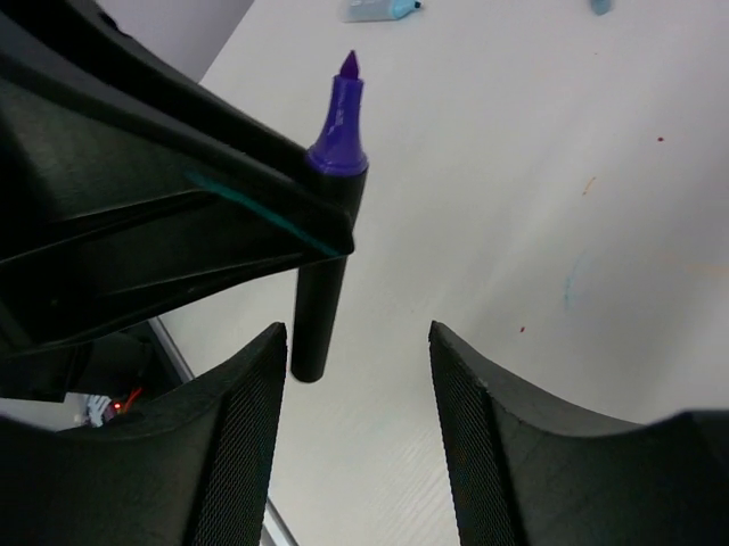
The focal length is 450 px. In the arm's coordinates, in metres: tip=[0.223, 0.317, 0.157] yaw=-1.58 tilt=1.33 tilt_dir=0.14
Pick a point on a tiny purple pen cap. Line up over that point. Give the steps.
Tiny purple pen cap: at (335, 154)
Going straight down, the gripper lands at: (356, 336)
Offset right in the image ≈ 0.028 m, ignoring height (the point only appears left of the landing spot because of the viewpoint)
Offset up in the image ≈ 0.026 m
Image right, in the arm's axes = (cos(yaw), sin(yaw)) = (cos(-1.58), sin(-1.58)) = (-0.009, -1.000)
Image up, in the arm's axes = (-sin(yaw), cos(yaw)) = (1.000, -0.009)
Move = offset right * image right + offset up * image up = 0.028 * (-0.009, -1.000) + 0.026 * (1.000, -0.009) = (0.026, -0.028) m
Target = tip + move = (0.223, 0.317) + (0.026, -0.028) = (0.249, 0.289) m
Distance to move = sqrt(0.026^2 + (-0.028)^2) = 0.038 m
Lined up before the move (within 0.02 m)? 0.038 >= 0.02, so no
